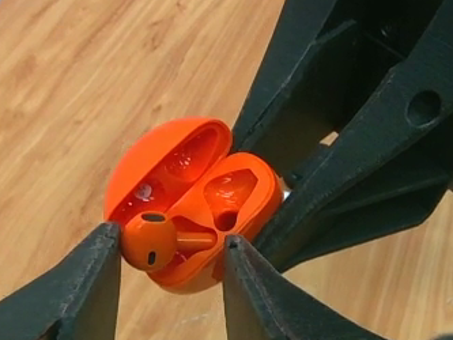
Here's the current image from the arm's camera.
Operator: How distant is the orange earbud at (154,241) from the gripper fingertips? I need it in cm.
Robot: 0.8 centimeters
